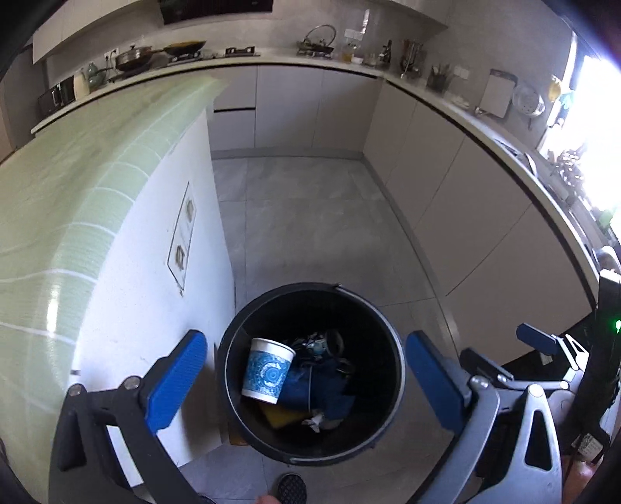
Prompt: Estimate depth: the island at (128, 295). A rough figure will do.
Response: Roughly 16 cm.

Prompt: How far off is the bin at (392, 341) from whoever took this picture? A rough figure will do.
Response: That's 30 cm.

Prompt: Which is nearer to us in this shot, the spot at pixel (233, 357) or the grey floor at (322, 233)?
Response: The spot at pixel (233, 357), it seems.

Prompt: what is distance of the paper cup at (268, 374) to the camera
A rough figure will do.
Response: The depth is 30 cm.

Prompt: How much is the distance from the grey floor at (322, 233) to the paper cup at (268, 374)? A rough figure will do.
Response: About 104 cm apart.

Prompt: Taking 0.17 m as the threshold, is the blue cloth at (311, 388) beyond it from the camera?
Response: yes

